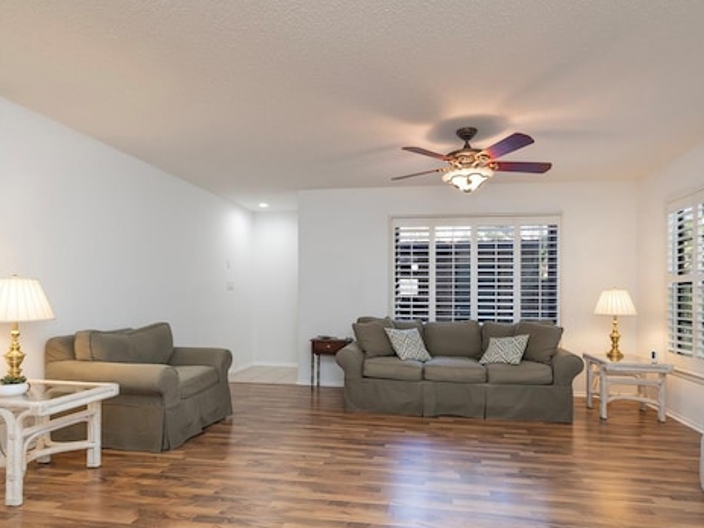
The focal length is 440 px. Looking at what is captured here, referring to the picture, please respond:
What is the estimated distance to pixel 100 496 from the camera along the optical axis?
2684 millimetres

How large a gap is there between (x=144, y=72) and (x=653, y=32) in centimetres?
299

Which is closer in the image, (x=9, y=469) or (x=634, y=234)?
(x=9, y=469)

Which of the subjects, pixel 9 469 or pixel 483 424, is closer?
pixel 9 469

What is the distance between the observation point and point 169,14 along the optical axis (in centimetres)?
236

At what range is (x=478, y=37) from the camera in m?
2.41

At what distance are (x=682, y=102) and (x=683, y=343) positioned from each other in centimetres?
243

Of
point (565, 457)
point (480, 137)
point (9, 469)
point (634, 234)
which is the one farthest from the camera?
point (634, 234)

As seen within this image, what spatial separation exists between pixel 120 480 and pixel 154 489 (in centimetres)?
31

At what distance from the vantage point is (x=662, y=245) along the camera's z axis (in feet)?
15.1

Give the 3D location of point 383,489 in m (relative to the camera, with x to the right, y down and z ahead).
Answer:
(0.20, 1.43, 2.68)

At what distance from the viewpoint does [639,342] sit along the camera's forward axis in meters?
5.00

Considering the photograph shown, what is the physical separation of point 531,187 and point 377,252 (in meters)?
2.15

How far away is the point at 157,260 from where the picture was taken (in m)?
5.18

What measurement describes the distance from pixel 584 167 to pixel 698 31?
2.60 m

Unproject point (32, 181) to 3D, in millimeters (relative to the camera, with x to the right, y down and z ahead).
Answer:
(-2537, -648, 3735)

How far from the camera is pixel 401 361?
462 centimetres

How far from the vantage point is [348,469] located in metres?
3.02

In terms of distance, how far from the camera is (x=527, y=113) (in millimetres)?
3334

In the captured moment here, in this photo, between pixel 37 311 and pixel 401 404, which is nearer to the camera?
pixel 37 311

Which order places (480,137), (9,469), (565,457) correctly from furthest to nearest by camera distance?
(480,137)
(565,457)
(9,469)

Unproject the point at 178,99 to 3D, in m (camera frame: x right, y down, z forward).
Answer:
(-1.25, -1.19, 3.35)

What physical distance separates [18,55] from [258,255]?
195 inches
